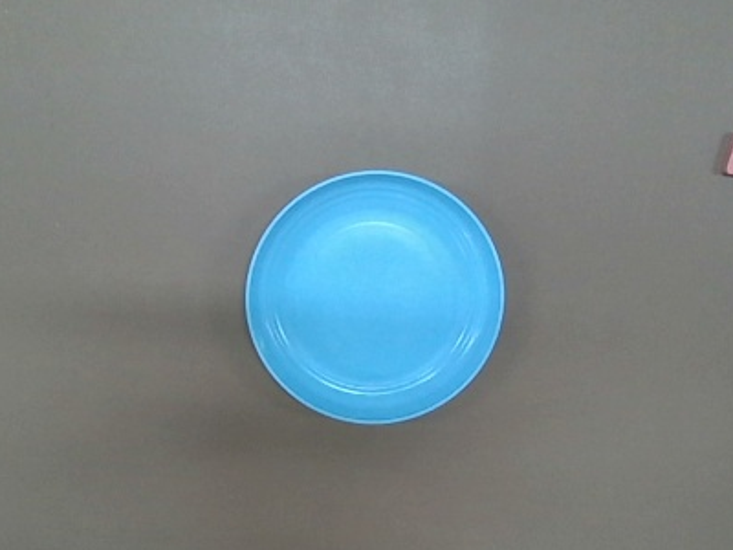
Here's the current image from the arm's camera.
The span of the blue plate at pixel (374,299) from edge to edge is 20 cm.
